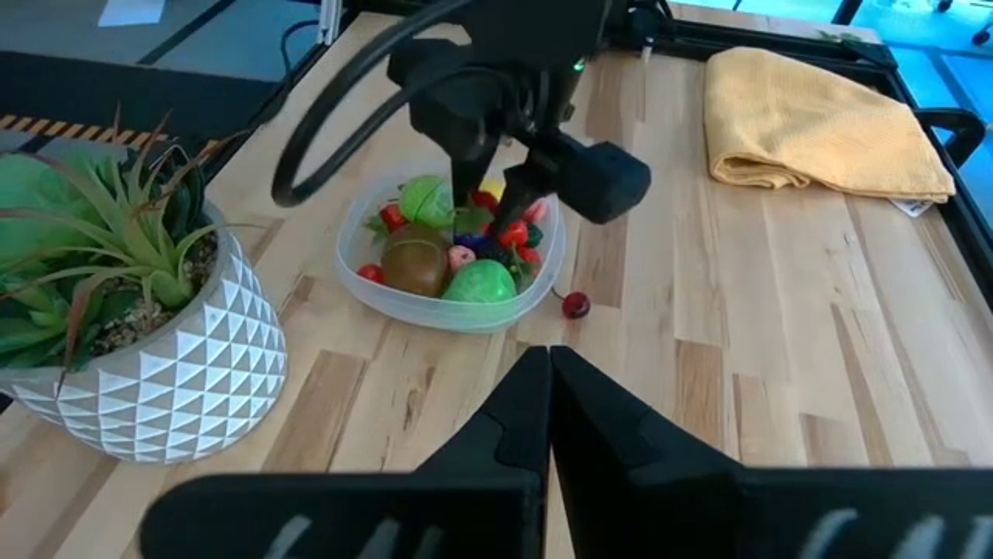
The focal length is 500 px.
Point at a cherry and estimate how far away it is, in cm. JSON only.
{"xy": [577, 302], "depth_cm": 39.8}
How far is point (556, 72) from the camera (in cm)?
26.0
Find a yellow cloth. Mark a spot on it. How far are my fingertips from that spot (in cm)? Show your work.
Where the fingertips would meet: at (555, 366), depth ≈ 10.9 cm
Yellow cloth: at (804, 126), depth ≈ 52.5 cm
Ahead = object depth - fingertip depth = 52.5 - 10.9 = 41.6 cm
Right of the fingertips ≈ 30.3 cm
Down from the fingertips ≈ -18.1 cm
Straight-line distance = √(ahead² + right² + down²) = √(41.6² + 30.3² + (-18.1)²) = 54.6 cm
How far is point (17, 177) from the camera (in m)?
0.23
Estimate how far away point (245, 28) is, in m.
2.26
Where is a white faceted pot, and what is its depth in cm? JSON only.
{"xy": [171, 396], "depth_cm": 25.7}
